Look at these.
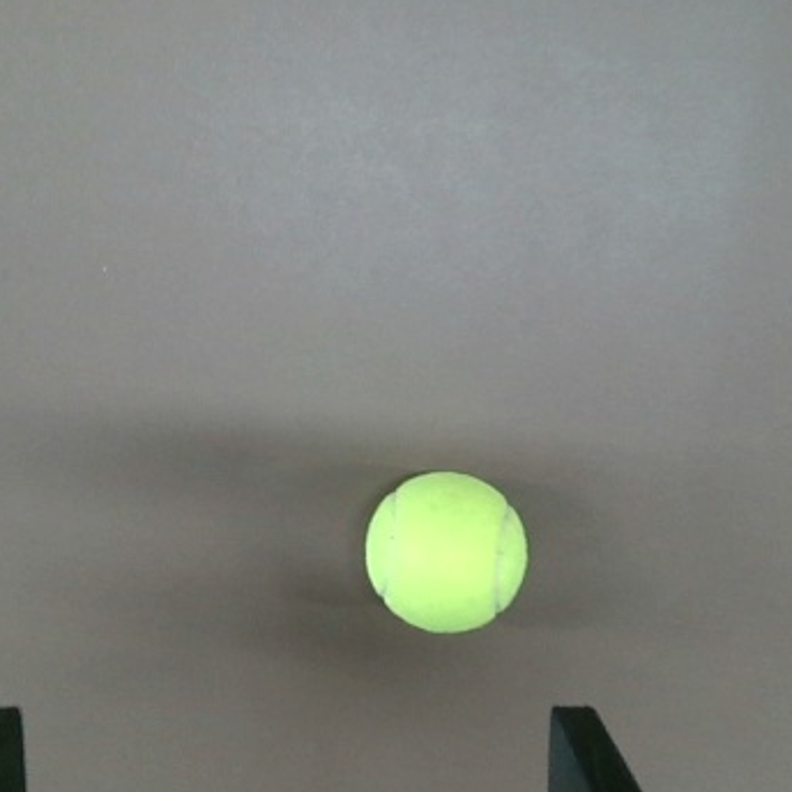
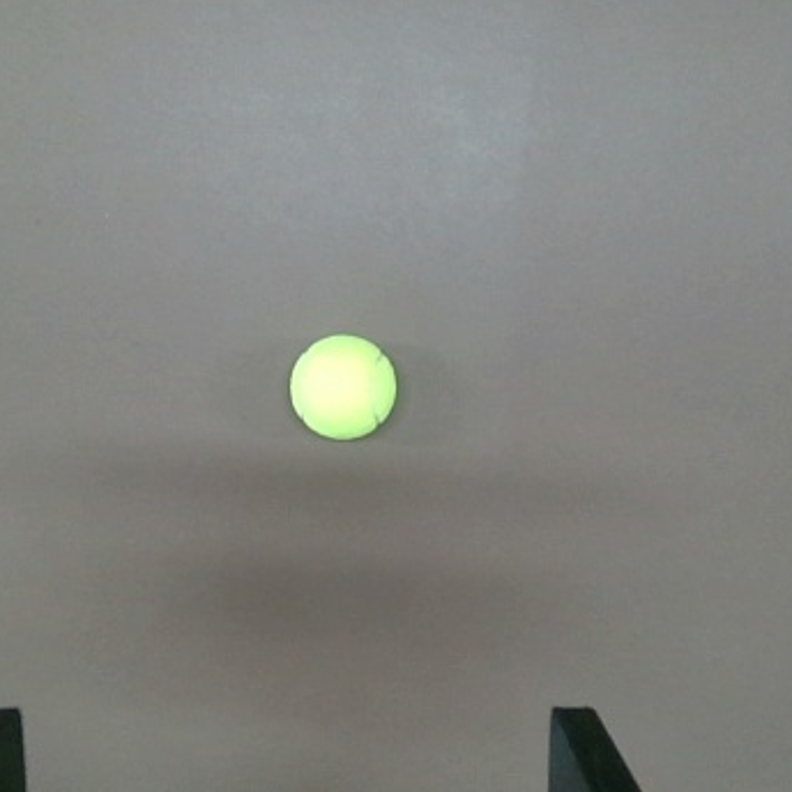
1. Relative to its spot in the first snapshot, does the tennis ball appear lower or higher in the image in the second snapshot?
higher
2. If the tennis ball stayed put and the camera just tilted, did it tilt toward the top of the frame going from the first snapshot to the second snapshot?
no
